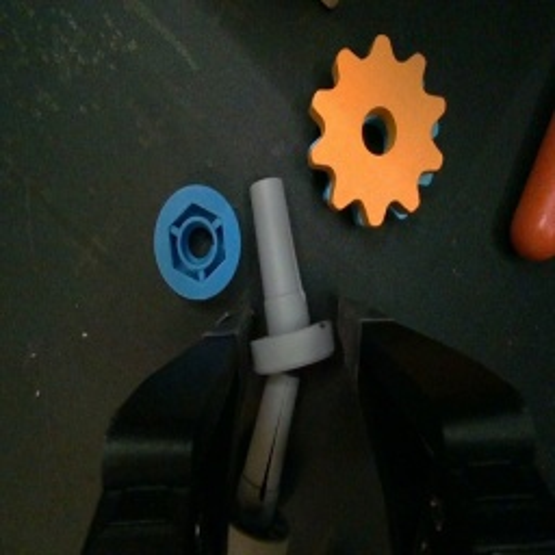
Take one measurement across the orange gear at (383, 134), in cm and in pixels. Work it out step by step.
Actual size ≈ 5.0 cm
Opposite edges: (315, 98), (439, 164)
Size in the image = sqrt((439 - 315)^2 + (164 - 98)^2) = 140 px
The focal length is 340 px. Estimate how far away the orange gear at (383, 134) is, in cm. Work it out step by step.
Depth = focal length * actual size / size in the image = 340 * 5.0 / 140 = 12.1 cm
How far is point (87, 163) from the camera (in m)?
0.135
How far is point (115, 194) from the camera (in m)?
0.136
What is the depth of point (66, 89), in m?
0.134
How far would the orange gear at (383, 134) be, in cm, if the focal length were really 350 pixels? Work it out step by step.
Depth = focal length * actual size / size in the image = 350 * 5.0 / 140 = 12.5 cm
